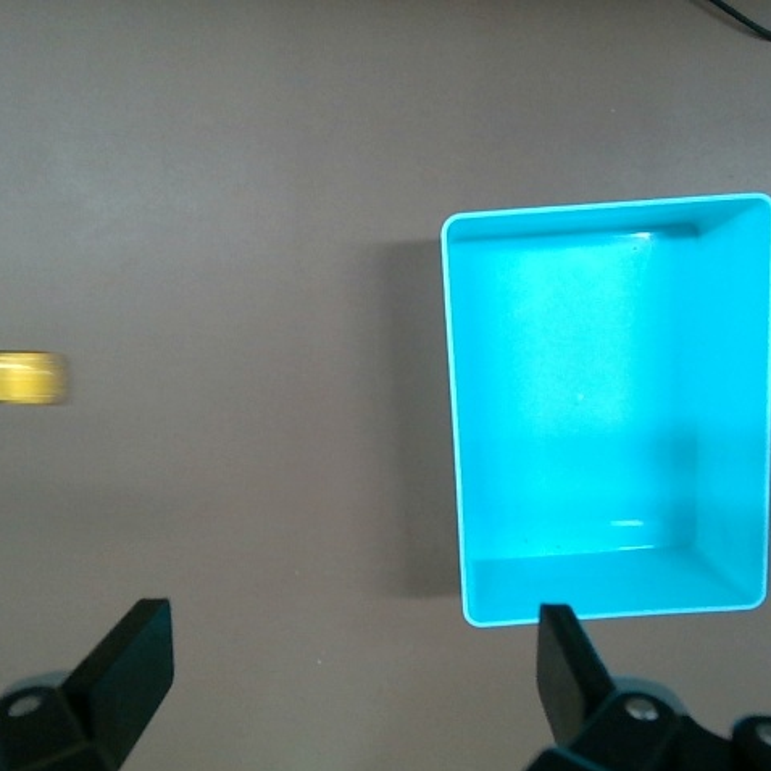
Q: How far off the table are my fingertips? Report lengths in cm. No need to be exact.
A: 41
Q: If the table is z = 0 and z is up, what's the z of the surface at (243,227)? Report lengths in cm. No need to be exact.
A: 0
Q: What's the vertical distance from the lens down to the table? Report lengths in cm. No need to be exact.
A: 56
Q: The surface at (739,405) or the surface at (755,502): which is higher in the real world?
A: surface at (755,502)
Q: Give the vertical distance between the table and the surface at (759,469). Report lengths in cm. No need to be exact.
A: 11
